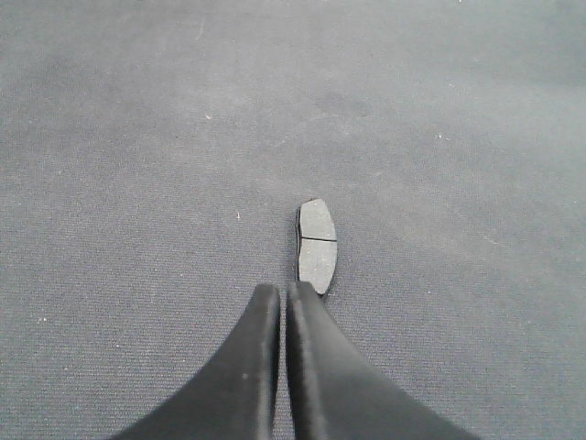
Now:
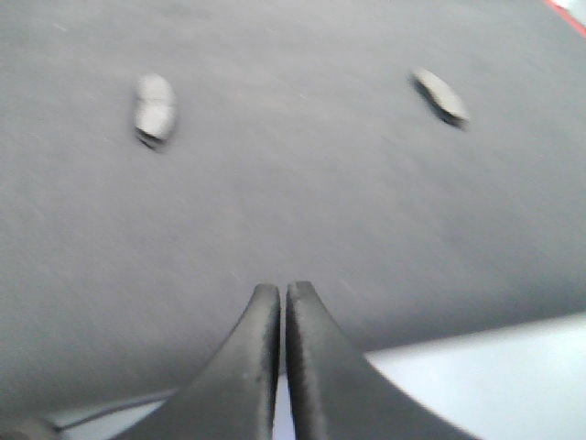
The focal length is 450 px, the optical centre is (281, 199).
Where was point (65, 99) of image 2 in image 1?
[213, 221]
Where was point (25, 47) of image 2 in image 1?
[170, 142]
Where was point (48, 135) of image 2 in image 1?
[193, 275]
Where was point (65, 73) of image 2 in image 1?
[213, 183]
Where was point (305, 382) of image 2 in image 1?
on the gripper
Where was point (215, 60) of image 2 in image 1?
[378, 174]
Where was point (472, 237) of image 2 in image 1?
out of view
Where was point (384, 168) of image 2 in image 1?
out of view
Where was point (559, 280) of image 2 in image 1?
out of view
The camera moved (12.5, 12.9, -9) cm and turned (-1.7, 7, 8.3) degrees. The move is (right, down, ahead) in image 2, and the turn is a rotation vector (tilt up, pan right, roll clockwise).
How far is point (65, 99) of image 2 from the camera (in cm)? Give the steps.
Same point in image 1: (213, 221)
Lens distortion: small
With the camera's turn undone = (213, 221) rotated by (1.7, -7, -8.3) degrees = (159, 222)
Disparity in y = 222 - 99 = 123 px
Pixels from centre = 222 - 199 = 23 px
Depth = (focal length · move down - pixels from centre · move ahead) / disparity = (450 · 12.9 - 23 · (-9)) / 123 = (5805 - (-207)) / 123 = 6012 / 123 = 48.9 cm
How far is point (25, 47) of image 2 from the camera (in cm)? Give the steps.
Same point in image 1: (170, 142)
Lens distortion: small
With the camera's turn undone = (170, 142) rotated by (1.7, -7, -8.3) degrees = (101, 147)
Disparity in y = 147 - 47 = 100 px
Pixels from centre = 147 - 199 = -52 px
Depth = (focal length · move down - pixels from centre · move ahead) / disparity = (450 · 12.9 - (-52) · (-9)) / 100 = (5805 - 468) / 100 = 5337 / 100 = 53.4 cm
